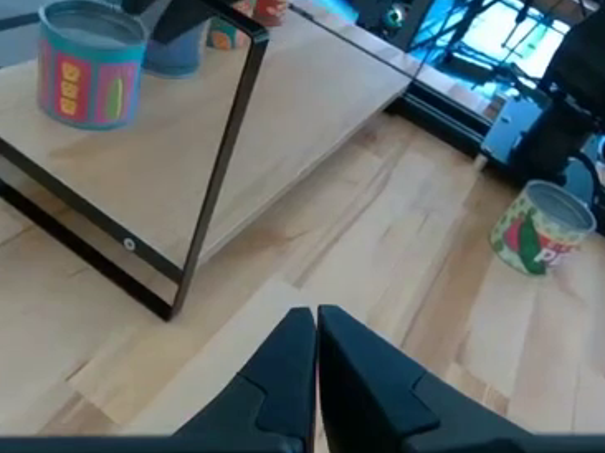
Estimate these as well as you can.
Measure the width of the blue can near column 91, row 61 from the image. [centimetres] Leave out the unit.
6.1
